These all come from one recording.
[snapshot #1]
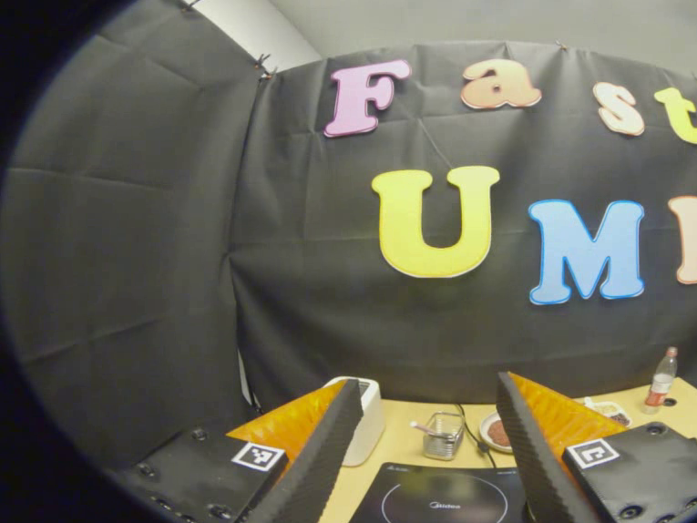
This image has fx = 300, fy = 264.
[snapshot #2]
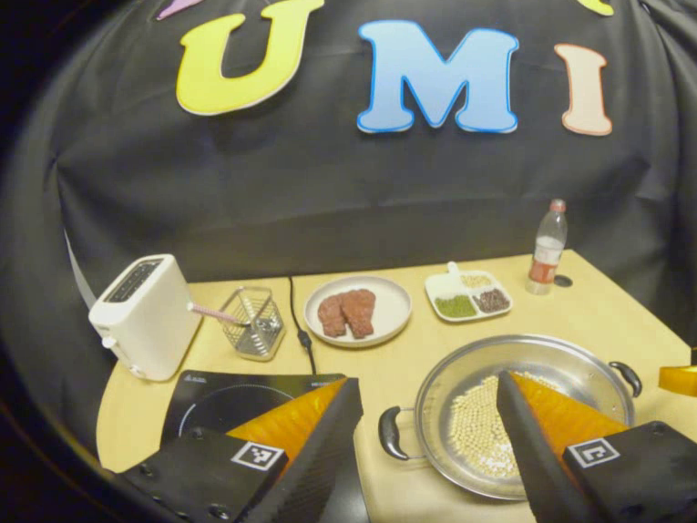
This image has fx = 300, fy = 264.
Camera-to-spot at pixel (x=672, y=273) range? 0.523 m
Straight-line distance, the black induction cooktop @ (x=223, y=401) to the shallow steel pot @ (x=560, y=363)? 0.496 m
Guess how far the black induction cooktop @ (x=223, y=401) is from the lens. 0.354 m
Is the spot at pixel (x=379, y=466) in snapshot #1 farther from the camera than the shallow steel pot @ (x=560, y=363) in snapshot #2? yes
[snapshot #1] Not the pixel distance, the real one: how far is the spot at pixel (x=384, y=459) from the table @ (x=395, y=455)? 0.031 m
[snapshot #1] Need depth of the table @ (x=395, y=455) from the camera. 0.554 m
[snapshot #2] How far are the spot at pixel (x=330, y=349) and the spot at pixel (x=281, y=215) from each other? 0.354 m
